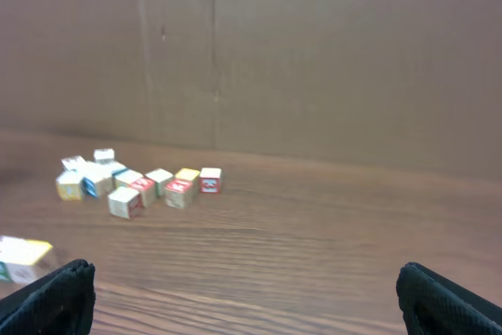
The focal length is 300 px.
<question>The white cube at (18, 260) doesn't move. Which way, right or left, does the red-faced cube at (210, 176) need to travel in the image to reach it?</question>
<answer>left</answer>
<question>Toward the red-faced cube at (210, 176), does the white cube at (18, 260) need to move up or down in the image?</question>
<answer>up</answer>
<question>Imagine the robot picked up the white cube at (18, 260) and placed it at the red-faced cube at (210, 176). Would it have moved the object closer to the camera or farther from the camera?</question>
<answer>farther</answer>
